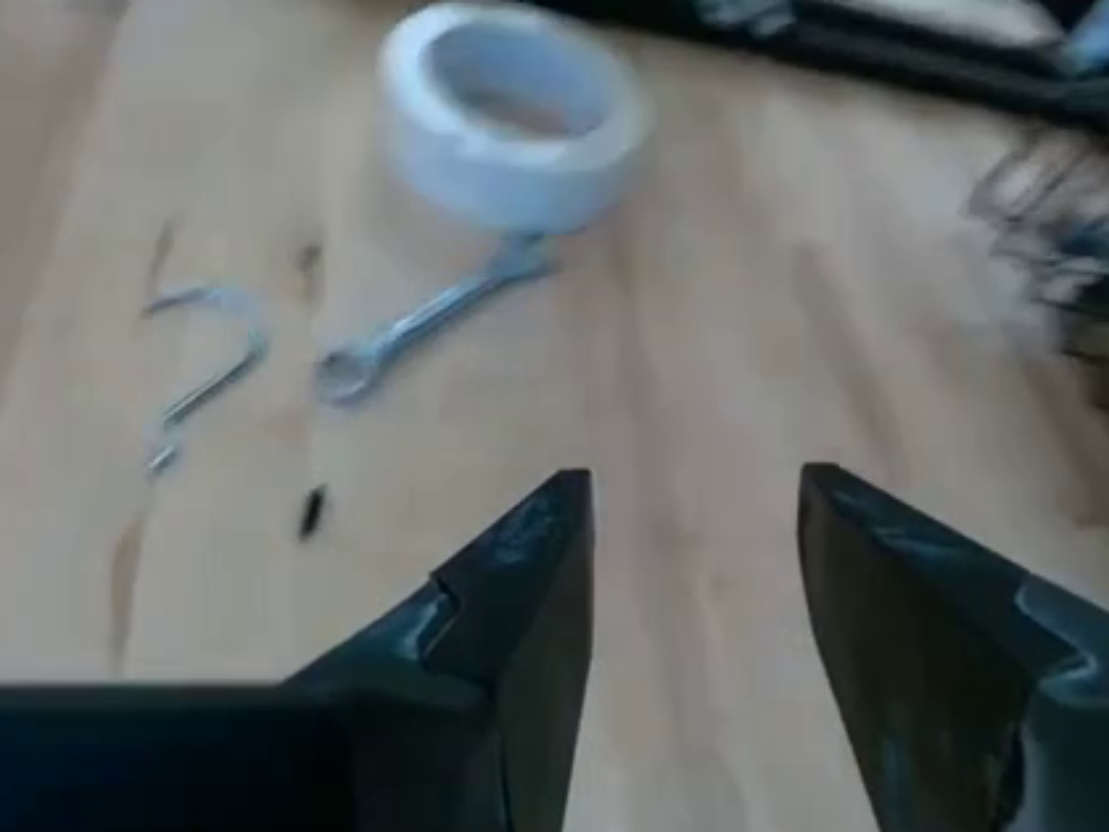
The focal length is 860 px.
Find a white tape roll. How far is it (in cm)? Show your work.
Location: (534, 186)
Edge pixels: (386, 116), (648, 116)
Span in pixels = 648 - 386 = 262 px
Real span ≈ 11.5 cm
Distance from the camera = focal length · real span / span in pixels = 860 · 11.5 / 262 = 37.7 cm
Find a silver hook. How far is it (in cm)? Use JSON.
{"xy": [212, 294], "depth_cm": 29.9}
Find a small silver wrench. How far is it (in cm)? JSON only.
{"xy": [352, 368], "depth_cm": 29.9}
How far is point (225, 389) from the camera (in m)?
0.278
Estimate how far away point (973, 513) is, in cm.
35.6
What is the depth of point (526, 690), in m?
0.070
